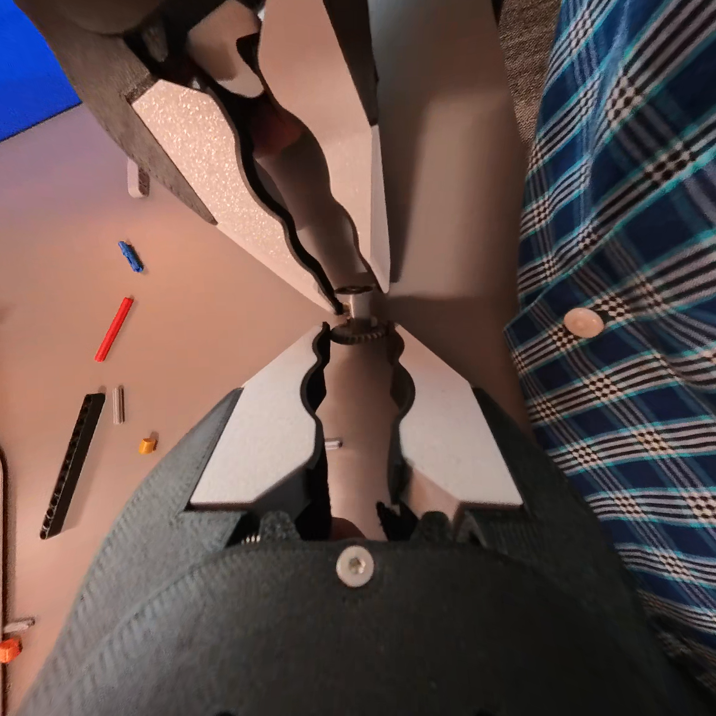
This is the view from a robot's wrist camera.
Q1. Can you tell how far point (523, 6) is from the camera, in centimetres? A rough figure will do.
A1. 85

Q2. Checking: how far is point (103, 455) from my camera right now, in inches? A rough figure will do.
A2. 8

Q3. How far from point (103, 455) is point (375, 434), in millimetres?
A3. 185

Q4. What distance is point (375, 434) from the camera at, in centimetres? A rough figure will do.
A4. 16

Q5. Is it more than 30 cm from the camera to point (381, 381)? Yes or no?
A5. no

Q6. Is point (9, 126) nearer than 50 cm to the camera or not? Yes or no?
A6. yes

